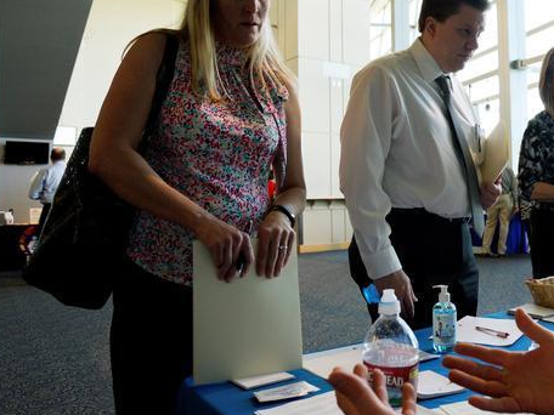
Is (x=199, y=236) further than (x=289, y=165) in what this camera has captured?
No

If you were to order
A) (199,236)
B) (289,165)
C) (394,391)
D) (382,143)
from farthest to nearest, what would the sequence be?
(382,143)
(289,165)
(199,236)
(394,391)

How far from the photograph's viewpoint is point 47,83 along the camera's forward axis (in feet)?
24.4

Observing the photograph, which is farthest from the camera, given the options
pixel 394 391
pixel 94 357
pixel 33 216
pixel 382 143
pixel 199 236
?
pixel 33 216

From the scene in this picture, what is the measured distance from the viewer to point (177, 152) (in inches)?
48.7

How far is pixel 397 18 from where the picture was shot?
7.94 metres

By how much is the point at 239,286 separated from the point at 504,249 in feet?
25.8

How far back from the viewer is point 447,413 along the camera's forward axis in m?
0.89

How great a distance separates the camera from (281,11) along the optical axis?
911 cm

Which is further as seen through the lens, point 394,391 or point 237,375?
point 237,375

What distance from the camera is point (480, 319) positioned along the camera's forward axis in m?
1.52

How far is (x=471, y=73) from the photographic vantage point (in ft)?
33.5

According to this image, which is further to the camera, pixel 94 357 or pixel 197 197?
pixel 94 357

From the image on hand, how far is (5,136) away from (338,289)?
296 inches

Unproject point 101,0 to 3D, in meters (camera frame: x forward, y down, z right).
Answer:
(13.43, -4.93, -4.10)

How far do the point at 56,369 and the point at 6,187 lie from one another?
8.11 m

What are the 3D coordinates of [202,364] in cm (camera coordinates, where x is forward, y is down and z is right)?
(111, 32, -15)

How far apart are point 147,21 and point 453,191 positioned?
13618 mm

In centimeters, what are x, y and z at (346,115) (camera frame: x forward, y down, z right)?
(179, -31, 24)

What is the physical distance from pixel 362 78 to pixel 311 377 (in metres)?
1.07

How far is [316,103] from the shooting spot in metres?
8.88

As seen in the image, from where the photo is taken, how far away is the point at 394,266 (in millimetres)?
1640

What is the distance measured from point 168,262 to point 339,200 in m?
8.16
